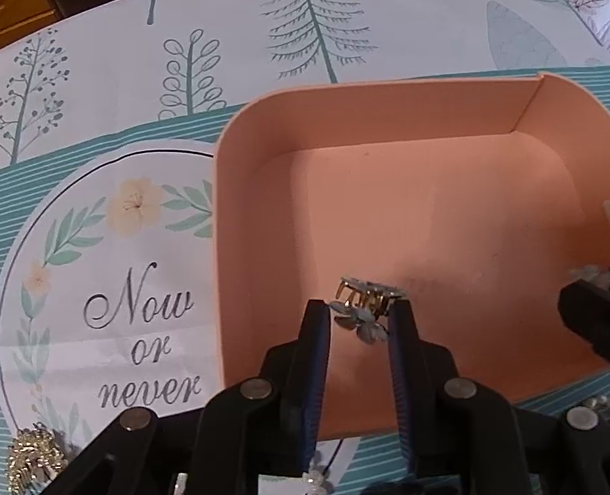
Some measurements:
Input: Please tell me the depth of point <196, 375> as seen from the camera. Answer in meters. Return JSON.
Output: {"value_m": 0.165}
Input: is the empty pink box located at <240, 210> closer than 0.1 meters to the camera
Return JSON.
Output: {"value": false}
Input: Give the depth of point <385, 17> relative to the camera. Answer in meters. Return JSON.
Output: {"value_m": 0.224}
Input: Distance of point <391, 25> from the lens in meters? Return JSON.
Output: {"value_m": 0.221}
